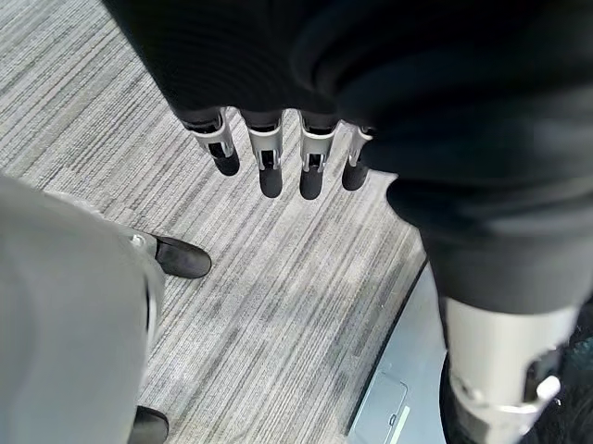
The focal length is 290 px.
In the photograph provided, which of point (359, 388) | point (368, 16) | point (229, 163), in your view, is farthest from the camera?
point (359, 388)

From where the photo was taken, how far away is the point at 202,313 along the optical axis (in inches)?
22.25

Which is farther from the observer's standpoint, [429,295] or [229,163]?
[429,295]

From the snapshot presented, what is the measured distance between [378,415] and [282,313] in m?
0.276

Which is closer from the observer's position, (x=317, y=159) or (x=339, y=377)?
(x=317, y=159)

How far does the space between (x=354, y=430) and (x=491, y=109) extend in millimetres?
773

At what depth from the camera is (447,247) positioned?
0.067 m

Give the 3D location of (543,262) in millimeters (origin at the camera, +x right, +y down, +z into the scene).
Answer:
(51, 5, 61)

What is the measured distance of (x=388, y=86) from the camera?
0.054 m

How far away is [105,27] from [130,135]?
7.95 inches

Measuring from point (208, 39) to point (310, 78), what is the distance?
0.022 m

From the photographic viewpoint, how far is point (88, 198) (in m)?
0.512

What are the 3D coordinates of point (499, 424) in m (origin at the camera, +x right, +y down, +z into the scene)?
(0.068, 0.064, 0.099)

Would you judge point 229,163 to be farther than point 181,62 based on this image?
Yes

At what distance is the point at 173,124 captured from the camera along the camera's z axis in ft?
1.824

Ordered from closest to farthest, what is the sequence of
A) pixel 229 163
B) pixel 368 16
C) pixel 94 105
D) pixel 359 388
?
pixel 368 16, pixel 229 163, pixel 94 105, pixel 359 388

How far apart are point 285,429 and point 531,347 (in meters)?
0.665

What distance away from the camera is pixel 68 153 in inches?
19.82

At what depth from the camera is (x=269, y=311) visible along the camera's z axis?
1.998ft

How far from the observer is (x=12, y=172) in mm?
479

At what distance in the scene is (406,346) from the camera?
2.010 feet

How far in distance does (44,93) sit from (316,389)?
2.521ft

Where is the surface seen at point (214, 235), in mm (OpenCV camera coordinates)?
(-176, -7, 576)
